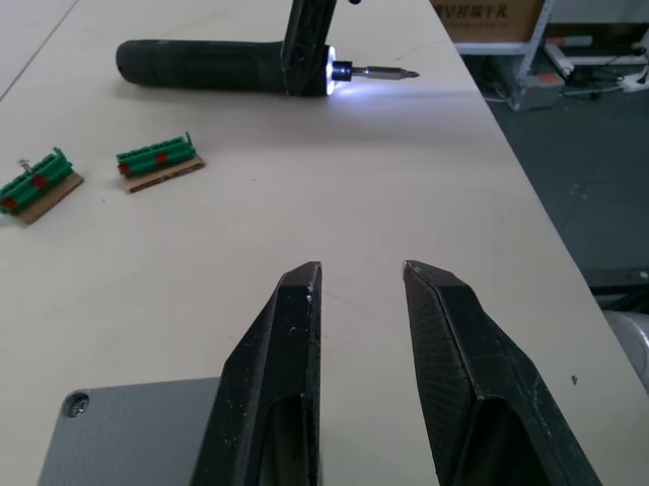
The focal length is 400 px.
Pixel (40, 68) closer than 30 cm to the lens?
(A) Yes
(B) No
B
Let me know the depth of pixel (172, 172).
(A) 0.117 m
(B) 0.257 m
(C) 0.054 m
B
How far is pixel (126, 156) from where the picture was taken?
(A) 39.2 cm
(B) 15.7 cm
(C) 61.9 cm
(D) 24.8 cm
D
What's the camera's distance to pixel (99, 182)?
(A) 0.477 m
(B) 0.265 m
B
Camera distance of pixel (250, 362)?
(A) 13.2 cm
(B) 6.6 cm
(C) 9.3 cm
B
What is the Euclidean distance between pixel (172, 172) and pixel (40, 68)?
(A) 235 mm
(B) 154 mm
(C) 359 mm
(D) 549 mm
A
